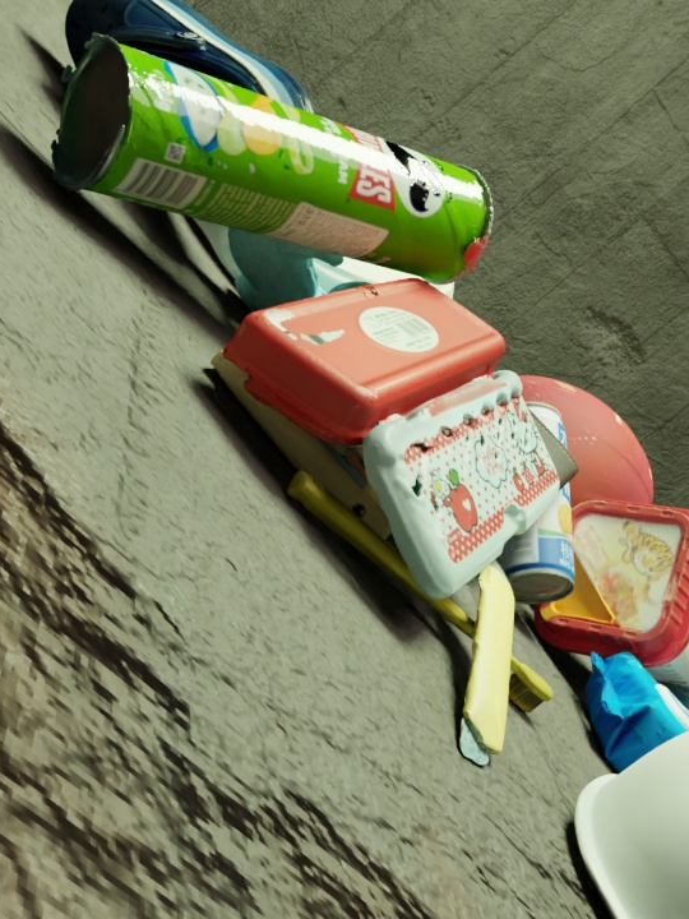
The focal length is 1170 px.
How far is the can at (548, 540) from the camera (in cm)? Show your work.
Edges: (537, 401), (536, 604)
Actual size across the view ~ 14.1 cm
Size in the image = sqrt((537 - 536)**2 + (604 - 401)**2) = 203 px
Depth = focal length * actual size / size in the image = 1170 * 14.1 / 203 = 81.3 cm
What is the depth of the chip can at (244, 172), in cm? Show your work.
Edges: (63, 103), (480, 256)
Actual size across the view ~ 23.0 cm
Size in the image = sqrt((480 - 63)**2 + (256 - 103)**2) = 444 px
Depth = focal length * actual size / size in the image = 1170 * 23.0 / 444 = 60.6 cm
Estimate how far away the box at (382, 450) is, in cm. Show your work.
Edges: (251, 312), (499, 558)
Actual size across the view ~ 17.3 cm
Size in the image = sqrt((499 - 251)**2 + (558 - 312)**2) = 349 px
Depth = focal length * actual size / size in the image = 1170 * 17.3 / 349 = 58.0 cm
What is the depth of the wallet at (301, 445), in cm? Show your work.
Edges: (214, 355), (387, 539)
Actual size across the view ~ 12.4 cm
Size in the image = sqrt((387 - 214)**2 + (539 - 355)**2) = 253 px
Depth = focal length * actual size / size in the image = 1170 * 12.4 / 253 = 57.3 cm
